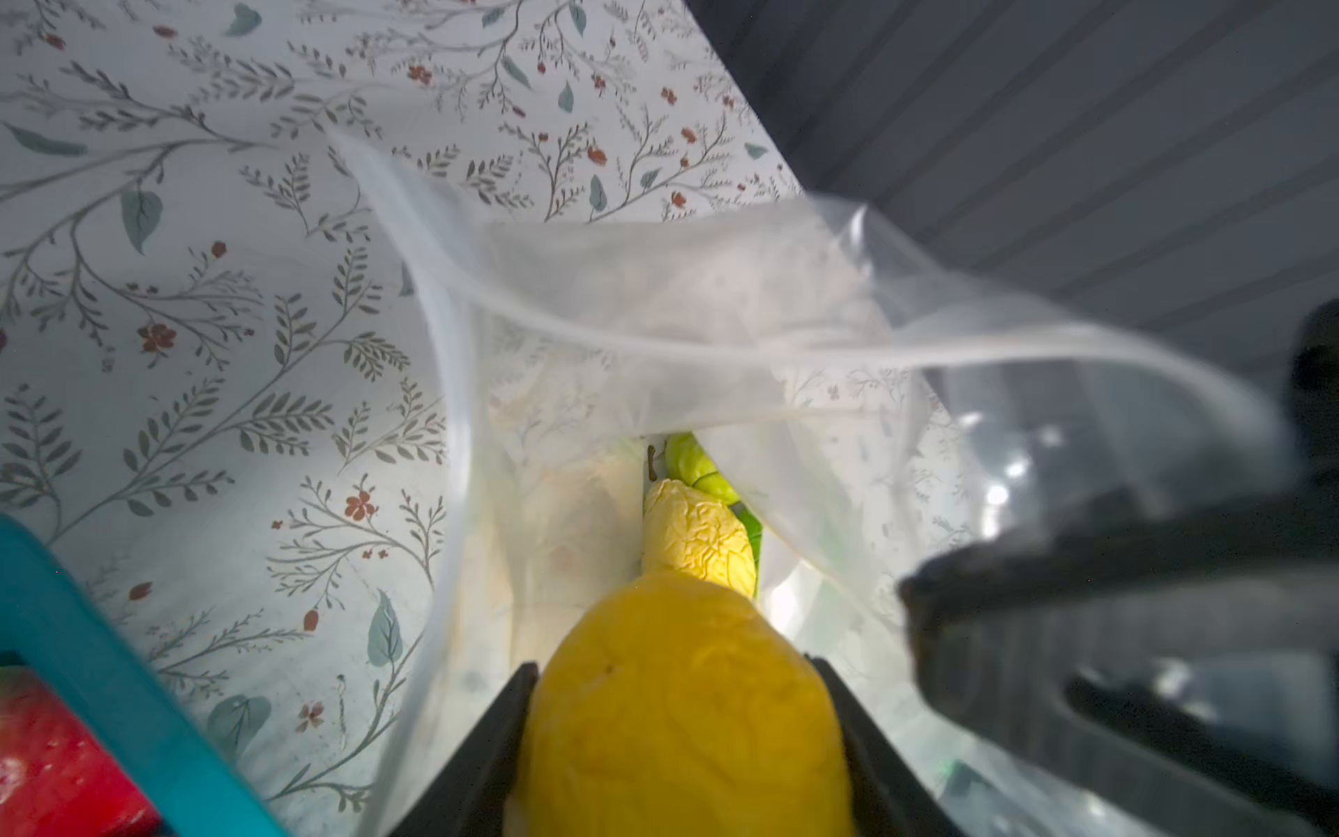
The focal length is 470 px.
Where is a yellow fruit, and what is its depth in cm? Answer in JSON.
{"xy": [681, 736], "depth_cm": 6.5}
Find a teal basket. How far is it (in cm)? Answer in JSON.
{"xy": [114, 681], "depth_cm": 11.6}
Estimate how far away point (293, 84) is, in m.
0.280
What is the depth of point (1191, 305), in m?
0.385
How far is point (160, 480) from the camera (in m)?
0.206
